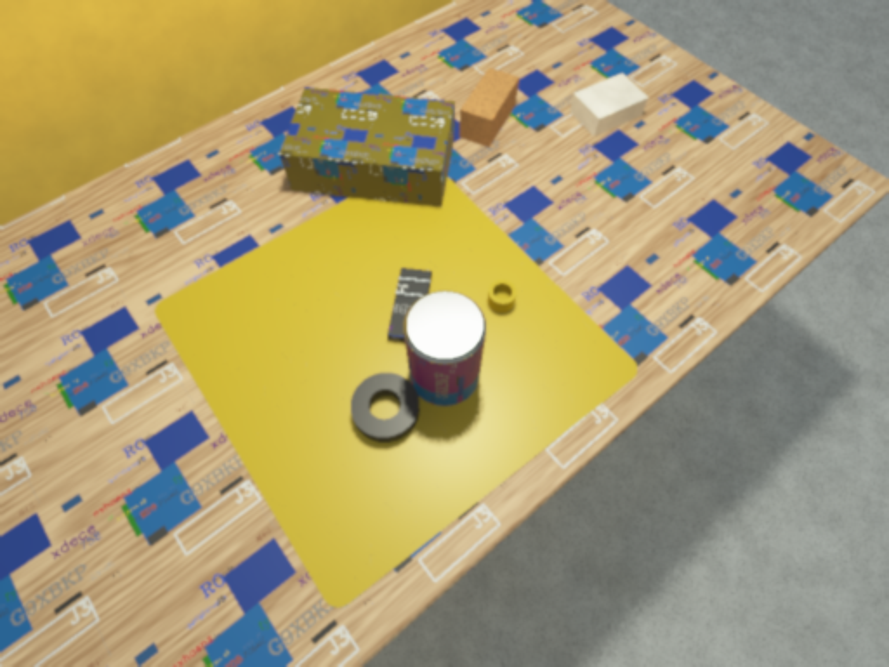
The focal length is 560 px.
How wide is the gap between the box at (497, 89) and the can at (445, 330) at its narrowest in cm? 29.9 centimetres
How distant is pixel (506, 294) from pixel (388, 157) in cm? 21.2 centimetres
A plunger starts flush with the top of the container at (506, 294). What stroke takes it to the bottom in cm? 1.6 centimetres
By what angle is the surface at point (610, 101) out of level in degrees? 1°
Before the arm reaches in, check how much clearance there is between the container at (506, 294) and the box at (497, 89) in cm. 22.4 centimetres
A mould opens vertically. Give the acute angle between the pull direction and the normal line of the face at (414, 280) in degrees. 0°
